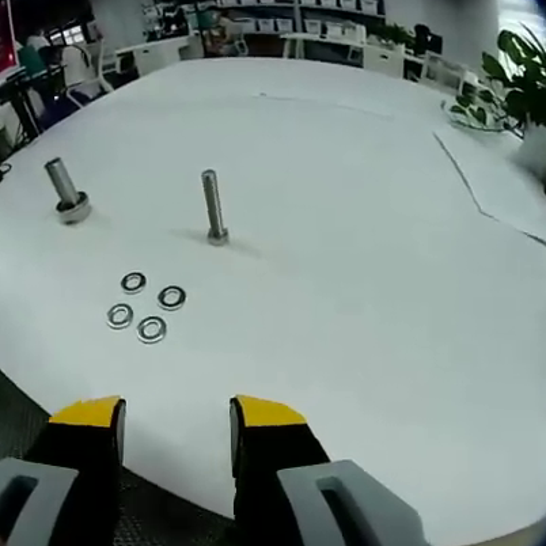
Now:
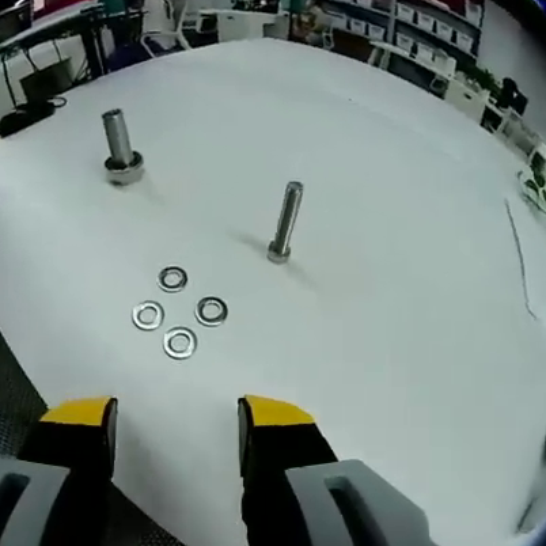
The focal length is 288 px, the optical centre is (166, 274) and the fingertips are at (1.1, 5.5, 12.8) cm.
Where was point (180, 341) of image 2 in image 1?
[151, 329]
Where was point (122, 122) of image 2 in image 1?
[63, 168]
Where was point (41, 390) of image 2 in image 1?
[40, 403]
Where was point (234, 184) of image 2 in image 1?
[169, 194]
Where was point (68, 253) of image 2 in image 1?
[40, 287]
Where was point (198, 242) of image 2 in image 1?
[149, 248]
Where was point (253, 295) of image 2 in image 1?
[208, 279]
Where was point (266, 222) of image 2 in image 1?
[203, 216]
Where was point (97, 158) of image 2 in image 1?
[48, 205]
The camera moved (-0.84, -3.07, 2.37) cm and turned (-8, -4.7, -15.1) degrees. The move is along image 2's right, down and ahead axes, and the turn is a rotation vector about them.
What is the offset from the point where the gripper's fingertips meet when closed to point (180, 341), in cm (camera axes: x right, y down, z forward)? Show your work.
In image 1: (151, 329)
Lens distortion: small
With the camera's turn undone = (151, 329) rotated by (8, 4.7, 15.1) degrees = (166, 286)
Shift in y = 286 - 341 = -55 px
Pixels from centre = 286 - 274 = 12 px
Depth = (focal length × move down - pixels from centre × move ahead) / shift = (288 × (-3.07) - 12 × 2.37) / (-55) = (-884.16 - 28.44) / (-55) = -912.6 / (-55) = 16.6 cm
Right of the camera = (x - centre x) × depth / focal length = (180 - 166) × 16.6 / 288 = 0.8 cm
Down from the camera = (y - centre y) × depth / focal length = (341 - 274) × 16.6 / 288 = 3.9 cm
From the fingertips = (right, down, depth) - fingertips = (0.8, 3.9, 16.6) - (1.1, 5.5, 12.8) = (-0.3, -1.6, 3.8) cm
Would closing now pinch that exact spot? no
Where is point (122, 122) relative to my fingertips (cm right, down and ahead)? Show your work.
In image 1: (63, 168)
Lens distortion: large, but it has little effect on this depth
With the camera's turn undone = (63, 168) rotated by (8, 4.7, 15.1) degrees = (120, 101)
Shift in y = 101 - 122 = -21 px
Pixels from centre = 101 - 274 = -173 px
Depth = (focal length × move down - pixels from centre × move ahead) / shift = (288 × (-3.07) - (-173) × 2.37) / (-21) = (-884.16 - (-410.01)) / (-21) = -474.15 / (-21) = 22.6 cm
Right of the camera ≈ -3.8 cm
Down from the camera ≈ -13.4 cm
From the fingertips = (right, down, depth) - fingertips = (-3.8, -13.4, 22.6) - (1.1, 5.5, 12.8) = (-4.9, -18.9, 9.8) cm
Would closing now pinch that exact spot? no
